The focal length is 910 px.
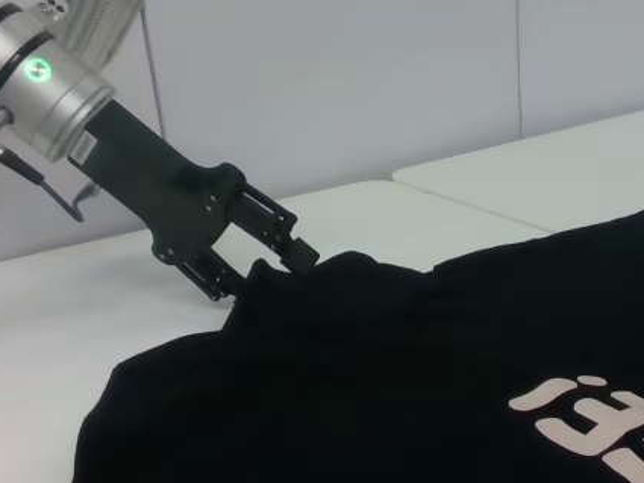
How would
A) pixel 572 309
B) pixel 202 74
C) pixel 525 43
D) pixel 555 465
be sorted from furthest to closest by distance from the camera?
1. pixel 525 43
2. pixel 202 74
3. pixel 572 309
4. pixel 555 465

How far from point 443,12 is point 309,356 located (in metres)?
0.510

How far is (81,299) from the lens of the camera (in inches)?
25.84

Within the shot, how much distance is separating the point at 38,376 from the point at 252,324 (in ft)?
0.410

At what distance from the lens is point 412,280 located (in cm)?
59.7

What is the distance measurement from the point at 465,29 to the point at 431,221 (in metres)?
0.276

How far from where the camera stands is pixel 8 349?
586 millimetres

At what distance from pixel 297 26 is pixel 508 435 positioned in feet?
1.722

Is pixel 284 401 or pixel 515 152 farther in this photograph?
pixel 515 152

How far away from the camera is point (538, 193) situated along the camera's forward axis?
0.781 m

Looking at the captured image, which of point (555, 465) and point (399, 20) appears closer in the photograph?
point (555, 465)

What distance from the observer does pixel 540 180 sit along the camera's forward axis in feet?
2.682

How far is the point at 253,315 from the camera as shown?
0.566 meters

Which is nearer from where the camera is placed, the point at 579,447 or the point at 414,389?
the point at 579,447

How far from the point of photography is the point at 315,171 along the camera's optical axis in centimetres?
88.9

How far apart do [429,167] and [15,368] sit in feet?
1.572

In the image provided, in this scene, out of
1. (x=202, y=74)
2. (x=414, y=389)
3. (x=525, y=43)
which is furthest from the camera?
(x=525, y=43)

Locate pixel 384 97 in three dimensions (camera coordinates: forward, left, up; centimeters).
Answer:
(89.9, -6.1, 14.2)

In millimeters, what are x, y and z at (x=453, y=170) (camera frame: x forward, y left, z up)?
(886, -128, 69)

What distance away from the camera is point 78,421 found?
0.484 metres

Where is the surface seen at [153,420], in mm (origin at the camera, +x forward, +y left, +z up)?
(457, 82, -88)

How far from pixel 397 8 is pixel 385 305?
41.3cm

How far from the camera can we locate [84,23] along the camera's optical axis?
22.48 inches
